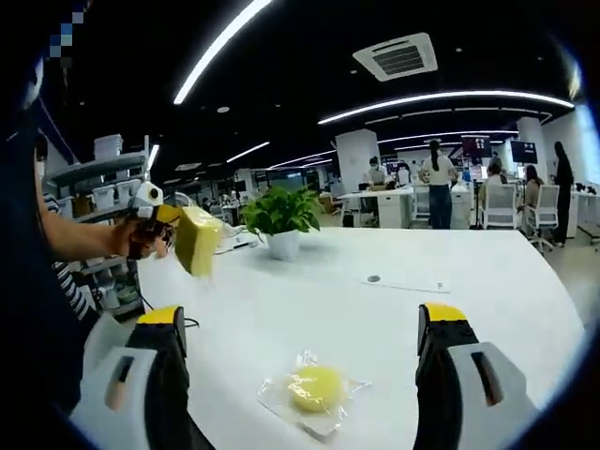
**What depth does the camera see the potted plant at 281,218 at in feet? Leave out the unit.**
2.7

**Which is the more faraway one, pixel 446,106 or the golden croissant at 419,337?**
Not found.

